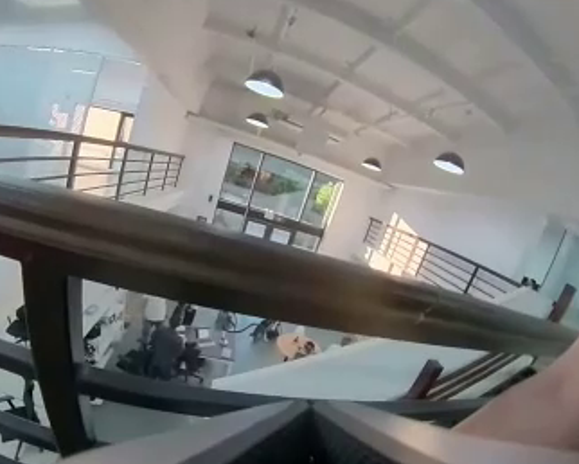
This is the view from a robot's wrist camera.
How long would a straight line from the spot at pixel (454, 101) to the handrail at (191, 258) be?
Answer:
17.7 ft
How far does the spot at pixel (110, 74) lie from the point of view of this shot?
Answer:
13.5 ft
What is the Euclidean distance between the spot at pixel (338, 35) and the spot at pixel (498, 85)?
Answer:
8.1 ft
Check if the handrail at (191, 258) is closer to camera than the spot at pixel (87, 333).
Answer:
Yes
